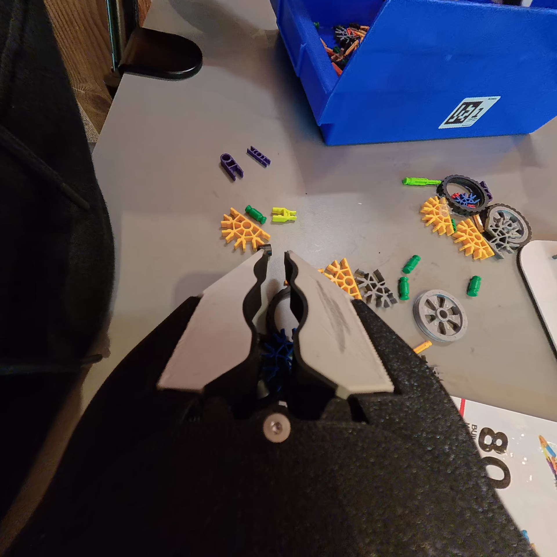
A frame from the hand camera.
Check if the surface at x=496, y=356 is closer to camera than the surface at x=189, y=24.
Yes.
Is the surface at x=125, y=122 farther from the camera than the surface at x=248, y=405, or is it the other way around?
surface at x=125, y=122
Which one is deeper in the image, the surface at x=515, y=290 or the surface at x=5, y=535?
surface at x=515, y=290
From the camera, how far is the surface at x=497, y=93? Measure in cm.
20.3
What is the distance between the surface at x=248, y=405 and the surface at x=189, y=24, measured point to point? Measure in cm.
37.9
